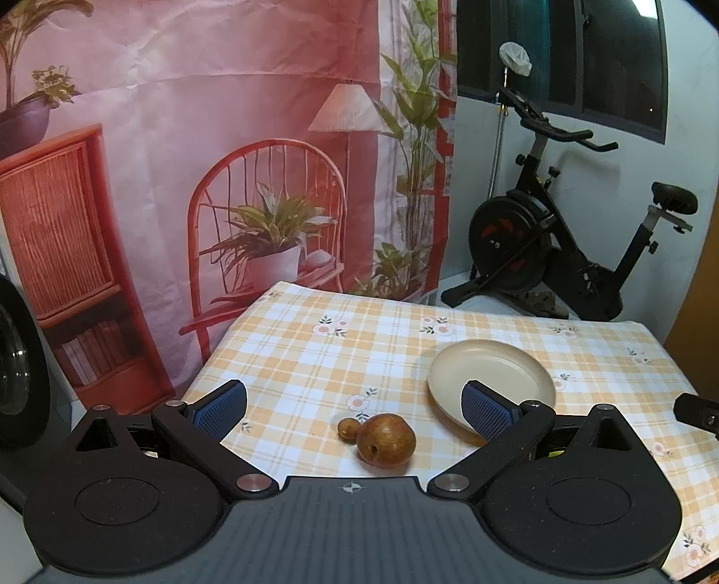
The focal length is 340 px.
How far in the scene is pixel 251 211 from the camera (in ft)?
2.14

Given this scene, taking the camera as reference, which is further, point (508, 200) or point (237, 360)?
point (508, 200)

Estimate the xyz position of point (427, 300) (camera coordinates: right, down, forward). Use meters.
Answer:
(0.296, -0.014, 1.311)

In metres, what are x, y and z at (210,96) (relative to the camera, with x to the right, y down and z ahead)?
(-0.255, -0.375, 0.483)

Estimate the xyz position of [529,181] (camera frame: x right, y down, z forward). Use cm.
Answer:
(77.7, -53.8, 126.0)

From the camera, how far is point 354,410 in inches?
17.12

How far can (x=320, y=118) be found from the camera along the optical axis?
66.2cm

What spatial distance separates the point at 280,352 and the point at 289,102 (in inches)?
19.70

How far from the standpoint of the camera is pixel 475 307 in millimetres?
1574

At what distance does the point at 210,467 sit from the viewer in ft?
0.21

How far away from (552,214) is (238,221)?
124.9 centimetres

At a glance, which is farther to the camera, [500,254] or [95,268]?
[500,254]

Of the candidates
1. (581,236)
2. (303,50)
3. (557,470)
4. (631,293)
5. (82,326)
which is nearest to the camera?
(557,470)

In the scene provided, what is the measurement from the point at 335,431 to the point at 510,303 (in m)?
1.46

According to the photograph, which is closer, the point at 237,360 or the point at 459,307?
the point at 237,360

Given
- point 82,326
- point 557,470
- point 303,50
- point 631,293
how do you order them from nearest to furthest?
point 557,470 → point 82,326 → point 303,50 → point 631,293

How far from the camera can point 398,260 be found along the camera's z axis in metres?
1.07

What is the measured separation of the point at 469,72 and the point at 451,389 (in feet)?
5.85

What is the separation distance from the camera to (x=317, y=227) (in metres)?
0.80

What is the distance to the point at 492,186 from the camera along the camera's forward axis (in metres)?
1.67

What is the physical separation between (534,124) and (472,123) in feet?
1.63

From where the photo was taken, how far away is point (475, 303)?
160.4cm

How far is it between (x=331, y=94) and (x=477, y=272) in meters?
1.38
